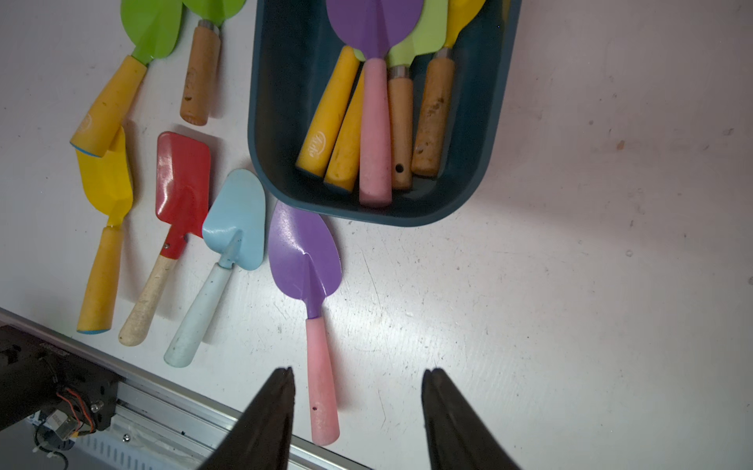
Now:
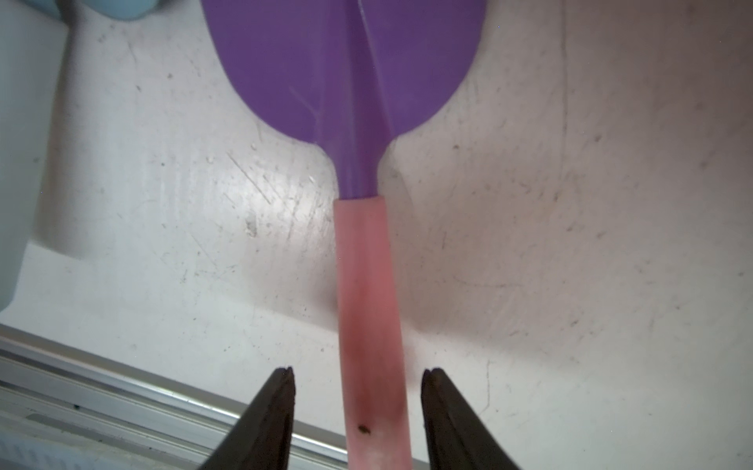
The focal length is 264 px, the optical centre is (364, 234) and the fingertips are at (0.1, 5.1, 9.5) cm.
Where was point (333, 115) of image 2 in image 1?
[305, 290]
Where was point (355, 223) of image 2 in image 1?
[312, 327]
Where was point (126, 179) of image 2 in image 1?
[238, 312]
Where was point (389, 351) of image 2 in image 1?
[323, 374]
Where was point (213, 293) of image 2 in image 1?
[262, 359]
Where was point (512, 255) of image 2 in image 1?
[373, 337]
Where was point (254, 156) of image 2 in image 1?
[282, 303]
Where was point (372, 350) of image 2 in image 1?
[316, 373]
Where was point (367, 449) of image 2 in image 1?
[316, 418]
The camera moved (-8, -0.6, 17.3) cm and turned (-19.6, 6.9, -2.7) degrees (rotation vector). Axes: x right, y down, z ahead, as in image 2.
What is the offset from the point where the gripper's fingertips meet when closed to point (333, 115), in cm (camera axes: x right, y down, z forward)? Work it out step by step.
Match in image 1: (305, 290)
Lens distortion: small, but non-square pixels can throw off triangulation
Depth by eye ≈ 8.1 cm
Right of the camera ≈ -0.9 cm
Down from the camera ≈ -3.4 cm
Offset = (right, down, depth) − fingertips = (-0.9, -3.4, 8.1) − (0.1, 5.1, 9.5) = (-1.0, -8.5, -1.4) cm
Between the fingers? no
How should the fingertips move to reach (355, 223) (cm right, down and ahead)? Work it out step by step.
Match in image 1: (312, 327)
Lens distortion: small
Corrected for the turn = (312, 327) rotated by (19.6, -6.9, 2.7) degrees = (280, 231)
Shift in x = 280 − 355 = -75 px
Pixels from centre = 280 − 364 = -84 px
Depth = (focal length × move right − pixels from centre × move ahead) / shift = (264 × (-8) − (-84) × 17.3) / (-75) = (-2112 − (-1453.2)) / (-75) = -658.8 / (-75) = 8.8 cm
Right of the camera = (x − centre x) × depth / focal length = (355 − 364) × 8.8 / 264 = -0.3 cm
Down from the camera = (y − centre y) × depth / focal length = (223 − 234) × 8.8 / 264 = -0.4 cm
Offset = (right, down, depth) − fingertips = (-0.3, -0.4, 8.8) − (0.1, 5.1, 9.5) = (-0.4, -5.5, -0.7) cm
Between the fingers? no
